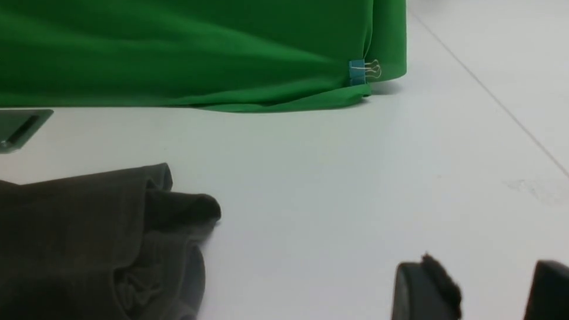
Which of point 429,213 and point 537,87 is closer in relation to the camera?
point 429,213

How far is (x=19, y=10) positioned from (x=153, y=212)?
1.186 feet

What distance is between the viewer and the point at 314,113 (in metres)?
0.65

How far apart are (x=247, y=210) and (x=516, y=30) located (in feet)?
2.36

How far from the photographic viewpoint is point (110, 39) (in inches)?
25.20

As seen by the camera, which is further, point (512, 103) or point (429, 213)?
point (512, 103)

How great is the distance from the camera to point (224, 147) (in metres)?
0.58

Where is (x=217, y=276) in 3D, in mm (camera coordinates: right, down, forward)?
(-50, 87, 398)

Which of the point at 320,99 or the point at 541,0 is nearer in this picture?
the point at 320,99

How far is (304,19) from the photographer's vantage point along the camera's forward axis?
637 millimetres

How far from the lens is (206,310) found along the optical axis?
36.8cm

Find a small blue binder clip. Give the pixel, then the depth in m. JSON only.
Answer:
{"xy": [361, 71], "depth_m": 0.668}

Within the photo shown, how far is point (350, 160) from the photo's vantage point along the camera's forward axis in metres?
0.55

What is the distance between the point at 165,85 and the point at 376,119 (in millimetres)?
265

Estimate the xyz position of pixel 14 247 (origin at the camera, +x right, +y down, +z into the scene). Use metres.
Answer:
(-0.189, 0.061, 0.376)

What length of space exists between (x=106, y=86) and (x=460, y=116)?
17.20 inches

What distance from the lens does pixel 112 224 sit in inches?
15.28

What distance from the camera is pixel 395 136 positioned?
0.60m
